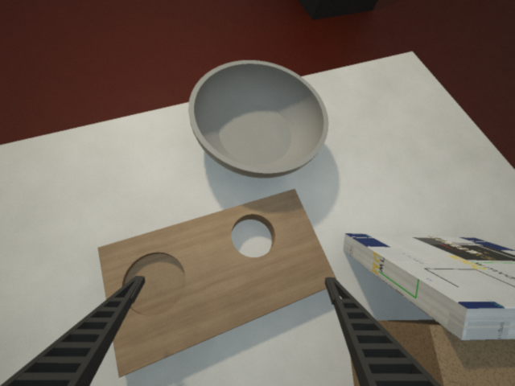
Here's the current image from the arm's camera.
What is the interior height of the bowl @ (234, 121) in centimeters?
about 3.0 cm
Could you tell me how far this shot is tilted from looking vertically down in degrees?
about 26°
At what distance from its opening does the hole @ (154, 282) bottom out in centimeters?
about 0.5 cm
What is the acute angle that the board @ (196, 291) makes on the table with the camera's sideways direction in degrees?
about 21°
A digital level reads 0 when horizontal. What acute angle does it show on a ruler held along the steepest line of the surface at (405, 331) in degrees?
about 90°
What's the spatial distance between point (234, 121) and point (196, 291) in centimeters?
about 15.5 cm
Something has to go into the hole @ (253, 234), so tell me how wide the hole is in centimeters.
about 3.4 cm
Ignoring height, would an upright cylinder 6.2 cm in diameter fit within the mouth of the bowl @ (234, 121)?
yes
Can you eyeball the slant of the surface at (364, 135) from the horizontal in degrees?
about 0°
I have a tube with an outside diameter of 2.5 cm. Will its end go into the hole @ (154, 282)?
yes
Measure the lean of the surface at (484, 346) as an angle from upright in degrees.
about 90°
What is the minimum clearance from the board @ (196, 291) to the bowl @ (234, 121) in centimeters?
about 1.4 cm
